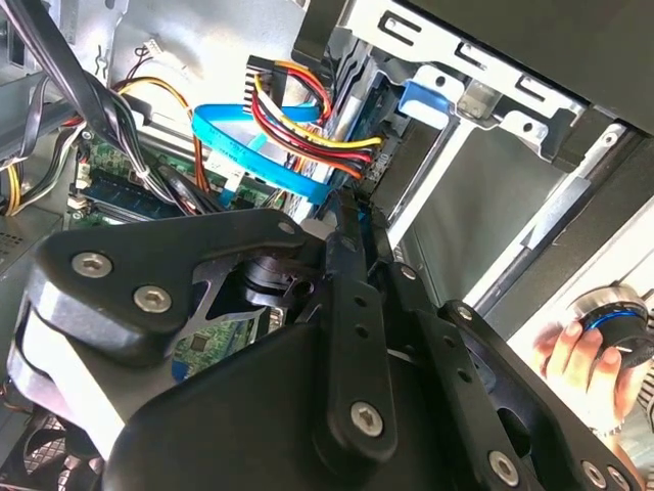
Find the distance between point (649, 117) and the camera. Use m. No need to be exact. 0.12 m
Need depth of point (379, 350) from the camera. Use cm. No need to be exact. 8 cm
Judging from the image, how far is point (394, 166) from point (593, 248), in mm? 79 mm
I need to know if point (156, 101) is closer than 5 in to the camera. no
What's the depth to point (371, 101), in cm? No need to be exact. 15 cm
